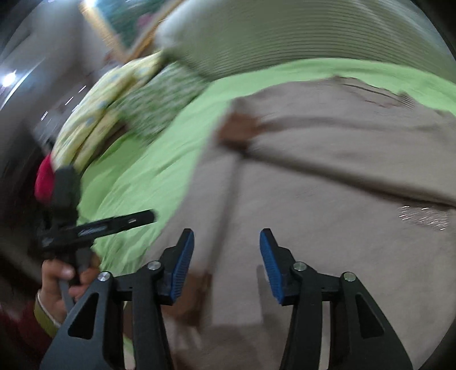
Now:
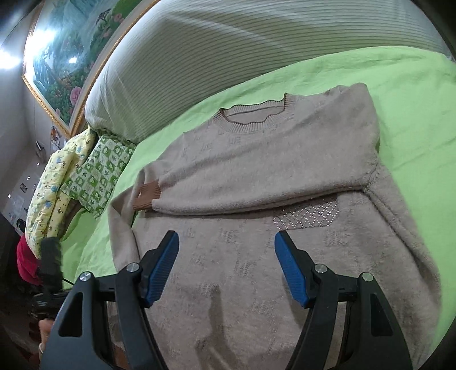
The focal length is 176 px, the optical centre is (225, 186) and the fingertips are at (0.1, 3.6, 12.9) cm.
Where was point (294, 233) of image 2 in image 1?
[415, 227]
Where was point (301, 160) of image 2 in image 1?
[425, 163]
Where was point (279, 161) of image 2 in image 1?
[404, 153]
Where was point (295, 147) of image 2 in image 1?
[418, 147]
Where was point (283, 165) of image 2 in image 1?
[409, 159]
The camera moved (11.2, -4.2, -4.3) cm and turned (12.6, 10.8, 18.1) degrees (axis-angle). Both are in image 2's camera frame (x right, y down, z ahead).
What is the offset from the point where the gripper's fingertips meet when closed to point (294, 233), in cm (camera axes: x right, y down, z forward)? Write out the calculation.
Match in image 1: (415, 227)
Lens distortion: too large to triangulate
Estimated depth ≈ 15.9 cm
Right of the camera ≈ 6.9 cm
Down from the camera ≈ 4.7 cm
Offset = (right, down, depth) - fingertips = (6.9, 4.7, 15.9) - (0.1, 3.6, 12.9) = (6.8, 1.1, 3.0) cm
Is that point where the fingertips would close? no
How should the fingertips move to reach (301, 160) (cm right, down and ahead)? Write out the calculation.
Match in image 1: (425, 163)
Lens distortion: too large to triangulate
Estimated depth ≈ 19.1 cm
Right of the camera ≈ 9.0 cm
Down from the camera ≈ -3.0 cm
Offset = (right, down, depth) - fingertips = (9.0, -3.0, 19.1) - (0.1, 3.6, 12.9) = (8.9, -6.6, 6.2) cm
Is that point where the fingertips would close? no
